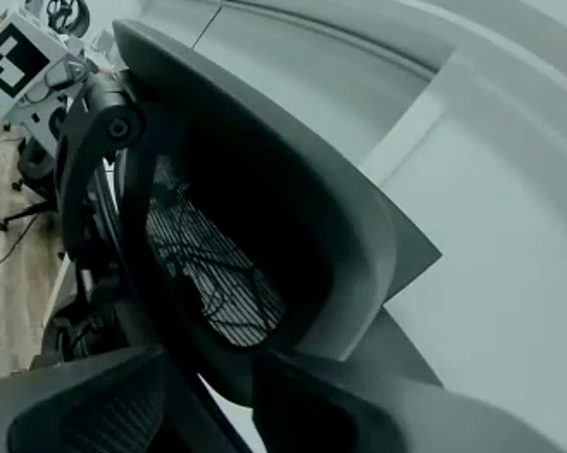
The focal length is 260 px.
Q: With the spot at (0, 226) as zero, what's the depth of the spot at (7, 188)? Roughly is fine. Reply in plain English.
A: The front-to-back separation from the spot at (0, 226) back to the spot at (7, 188) is 16 centimeters.
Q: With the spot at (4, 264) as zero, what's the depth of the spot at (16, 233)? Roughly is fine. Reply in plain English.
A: The front-to-back separation from the spot at (4, 264) back to the spot at (16, 233) is 13 centimeters.
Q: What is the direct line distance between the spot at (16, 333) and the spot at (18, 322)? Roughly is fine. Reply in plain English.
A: The direct distance between the spot at (16, 333) and the spot at (18, 322) works out to 5 centimeters.
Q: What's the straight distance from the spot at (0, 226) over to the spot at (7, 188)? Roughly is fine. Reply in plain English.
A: The 3D distance between the spot at (0, 226) and the spot at (7, 188) comes to 34 centimeters.
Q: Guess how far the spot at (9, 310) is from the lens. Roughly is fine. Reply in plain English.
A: The spot at (9, 310) lies at roughly 64 centimeters from the camera.
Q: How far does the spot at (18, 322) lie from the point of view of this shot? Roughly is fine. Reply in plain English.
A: The spot at (18, 322) is at a depth of 64 centimeters.
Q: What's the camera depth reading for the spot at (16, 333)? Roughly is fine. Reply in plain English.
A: Measured from the camera, the spot at (16, 333) is 61 centimeters away.
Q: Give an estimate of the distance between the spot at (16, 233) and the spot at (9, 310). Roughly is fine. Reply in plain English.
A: The spot at (9, 310) lies at a distance from the spot at (16, 233) of about 46 centimeters.
